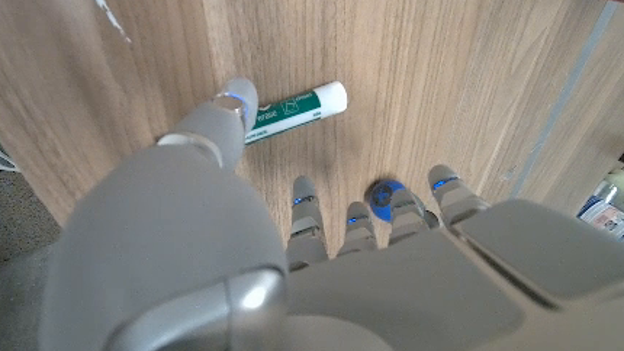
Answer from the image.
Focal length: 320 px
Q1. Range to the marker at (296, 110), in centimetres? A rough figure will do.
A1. ~19 cm

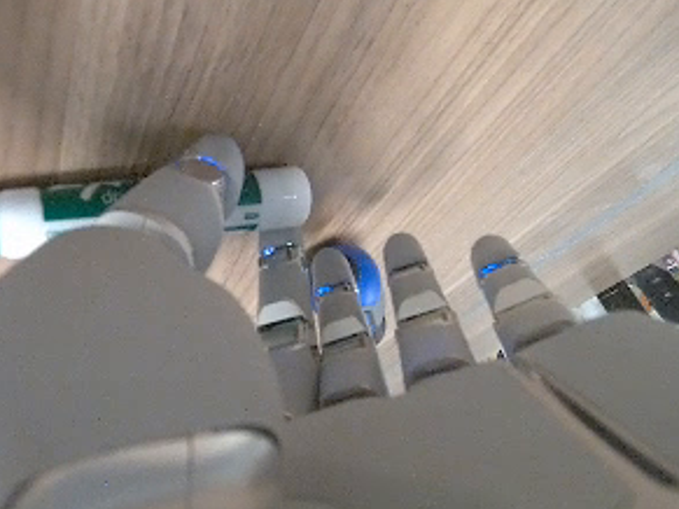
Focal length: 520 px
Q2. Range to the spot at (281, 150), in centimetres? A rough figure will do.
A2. ~14 cm

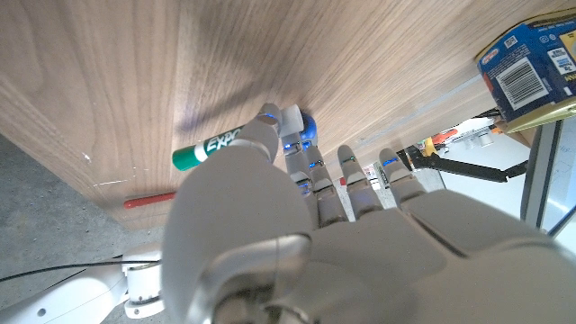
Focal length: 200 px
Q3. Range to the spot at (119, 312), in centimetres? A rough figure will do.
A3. ~63 cm

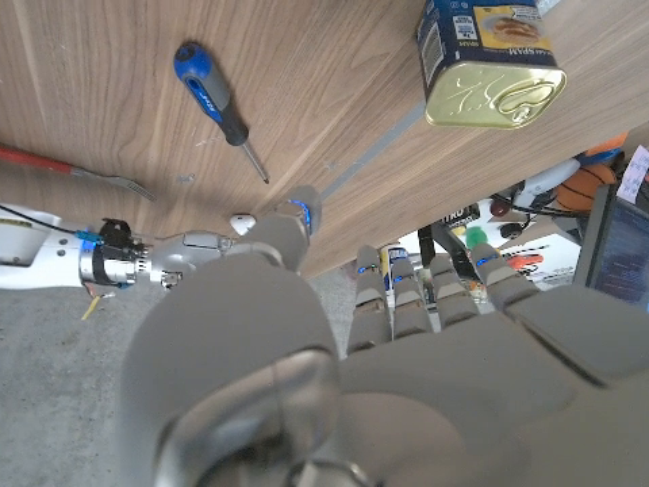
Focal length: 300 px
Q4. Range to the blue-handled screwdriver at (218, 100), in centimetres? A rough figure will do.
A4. ~31 cm

